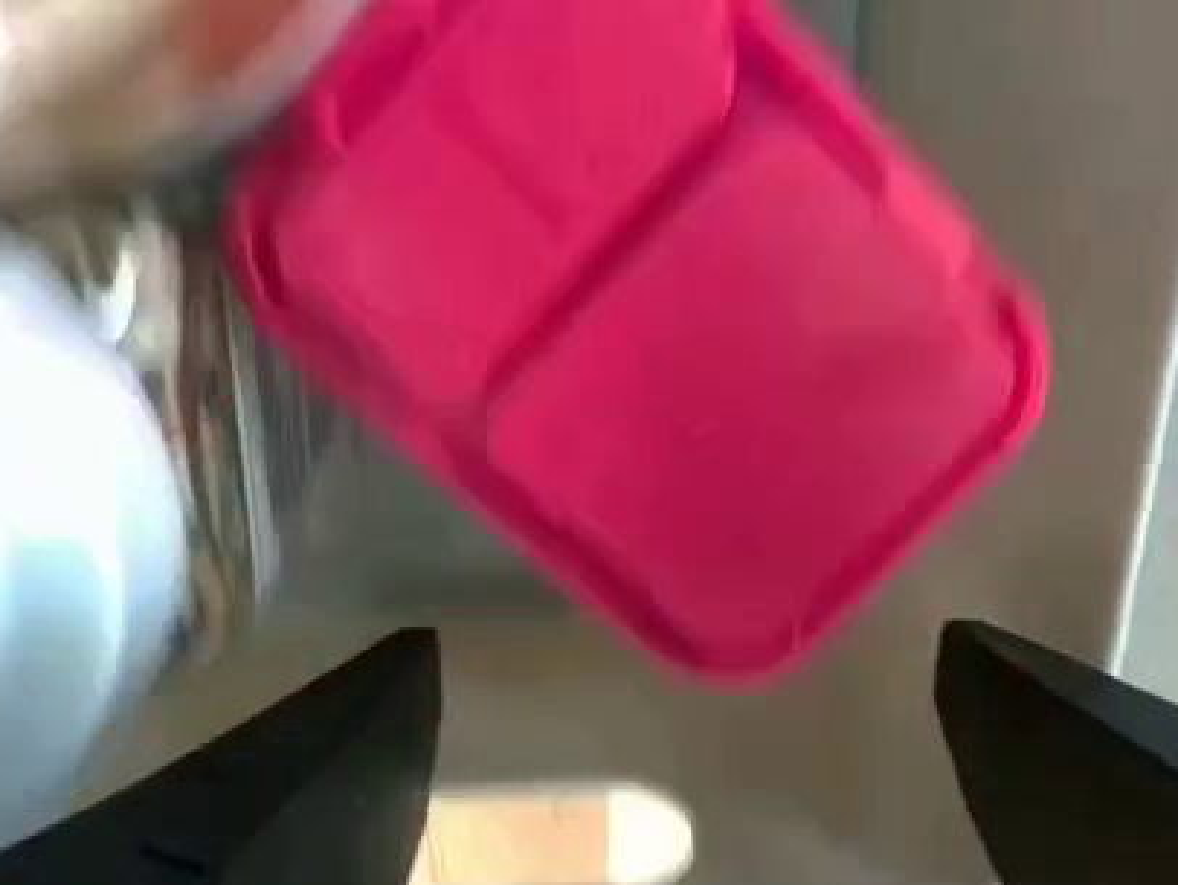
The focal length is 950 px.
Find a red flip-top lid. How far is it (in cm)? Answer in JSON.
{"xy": [604, 256], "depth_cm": 7.6}
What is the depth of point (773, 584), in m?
0.087
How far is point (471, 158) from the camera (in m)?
0.073
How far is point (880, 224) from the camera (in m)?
0.078
